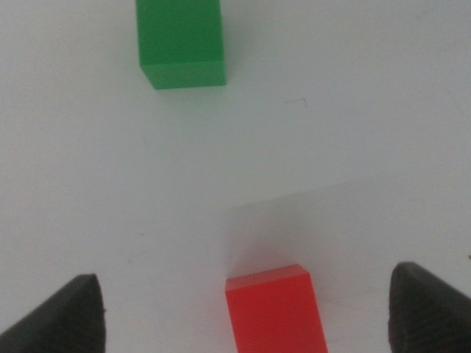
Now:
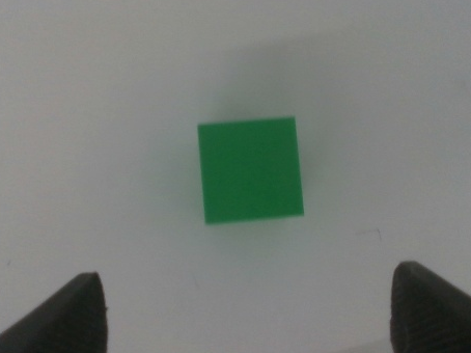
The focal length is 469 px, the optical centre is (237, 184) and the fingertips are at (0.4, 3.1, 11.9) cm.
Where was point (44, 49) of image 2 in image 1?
out of view
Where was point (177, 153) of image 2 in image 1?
[118, 21]
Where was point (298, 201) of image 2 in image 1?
[219, 53]
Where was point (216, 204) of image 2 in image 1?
[148, 47]
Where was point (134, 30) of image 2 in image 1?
out of view
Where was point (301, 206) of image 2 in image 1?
[222, 58]
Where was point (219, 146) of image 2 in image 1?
[151, 6]
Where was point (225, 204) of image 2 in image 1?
[156, 48]
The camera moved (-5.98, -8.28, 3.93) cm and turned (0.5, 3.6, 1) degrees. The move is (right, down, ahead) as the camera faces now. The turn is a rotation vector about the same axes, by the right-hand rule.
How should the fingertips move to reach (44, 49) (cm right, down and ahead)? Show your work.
Same point in image 1: out of view, so can't triangulate
Depth ~ 27.9 cm
Right of the camera = (x - centre x) * depth / focal length = (44 - 237) * 27.9 / 469 = -11.5 cm
Down from the camera = (y - centre y) * depth / focal length = (49 - 184) * 27.9 / 469 = -8.0 cm
Offset = (right, down, depth) - fingertips = (-11.5, -8.0, 27.9) - (0.4, 3.1, 11.9) = (-11.9, -11.1, 16.0) cm
Between the fingers? no
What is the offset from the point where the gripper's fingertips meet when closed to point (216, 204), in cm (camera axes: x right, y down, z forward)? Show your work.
Same point in image 1: (148, 47)
Lens distortion: small
With the camera's turn undone = (148, 47) rotated by (-0.5, -3.6, -1) degrees = (115, 51)
Parallax in y = 51 - 204 = -153 px
Pixels from centre = 51 - 184 = -133 px
Depth = (focal length * move down - pixels from centre * move ahead) / parallax = (469 * (-8.28) - (-133) * 3.93) / (-153) = (-3883.32 - (-522.69)) / (-153) = -3360.63 / (-153) = 22.0 cm
Right of the camera = (x - centre x) * depth / focal length = (216 - 237) * 22.0 / 469 = -1.0 cm
Down from the camera = (y - centre y) * depth / focal length = (204 - 184) * 22.0 / 469 = 0.9 cm
Offset = (right, down, depth) - fingertips = (-1.0, 0.9, 22.0) - (0.4, 3.1, 11.9) = (-1.4, -2.2, 10.1) cm
Between the fingers? no
